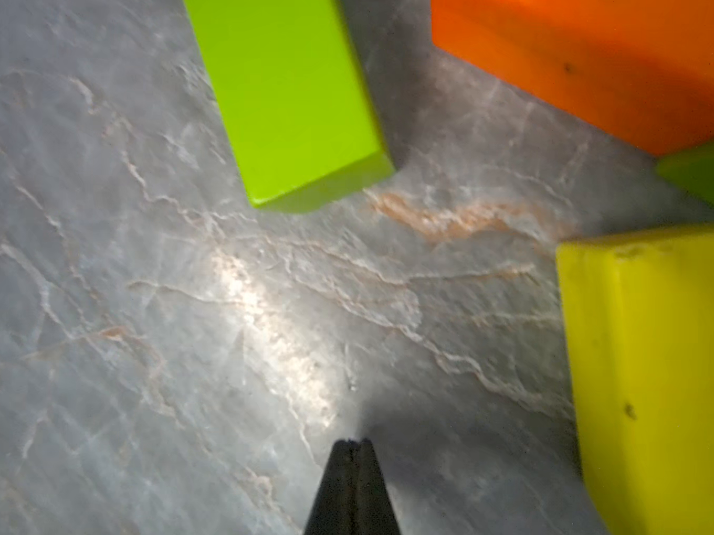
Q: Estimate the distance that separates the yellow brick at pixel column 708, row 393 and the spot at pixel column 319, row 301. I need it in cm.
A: 8
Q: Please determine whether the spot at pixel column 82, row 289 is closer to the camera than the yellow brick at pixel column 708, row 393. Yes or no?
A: no
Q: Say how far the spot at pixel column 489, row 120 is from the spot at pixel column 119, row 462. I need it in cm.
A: 16
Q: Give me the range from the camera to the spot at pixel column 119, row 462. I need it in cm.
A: 12
